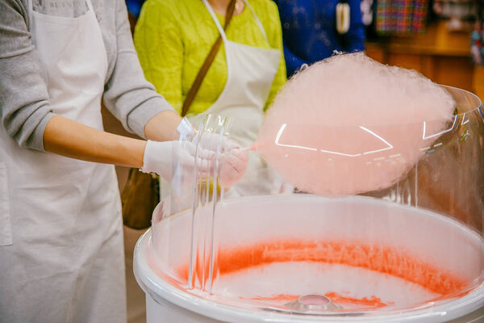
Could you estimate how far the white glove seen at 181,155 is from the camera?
About 4.8 ft.
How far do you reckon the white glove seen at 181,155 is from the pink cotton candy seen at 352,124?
About 1.0 ft.
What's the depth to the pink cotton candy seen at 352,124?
About 4.6 ft.
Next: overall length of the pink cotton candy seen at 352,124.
About 1.1 ft.
